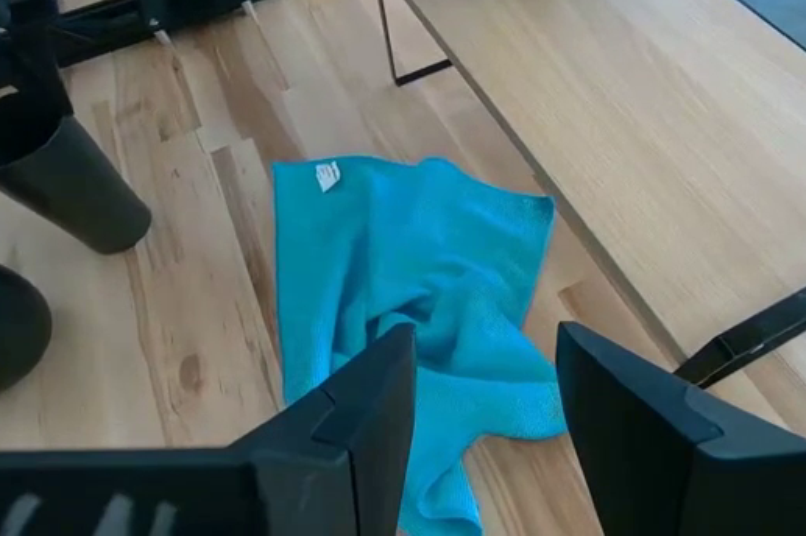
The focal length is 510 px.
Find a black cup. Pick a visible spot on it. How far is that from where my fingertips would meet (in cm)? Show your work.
Where the fingertips would meet: at (494, 345), depth ≈ 10.9 cm
Black cup: at (66, 178), depth ≈ 37.5 cm
Forward = object depth - fingertip depth = 37.5 - 10.9 = 26.6 cm
Right of the fingertips ≈ -29.4 cm
Down from the fingertips ≈ -7.8 cm
Total distance = √(forward² + right² + down²) = √(26.6² + (-29.4)² + (-7.8)²) = 40.4 cm
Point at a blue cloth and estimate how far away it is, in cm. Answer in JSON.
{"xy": [412, 246], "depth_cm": 42.1}
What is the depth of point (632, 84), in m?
0.32
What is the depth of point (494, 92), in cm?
32.5
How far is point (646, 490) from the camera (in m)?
0.07
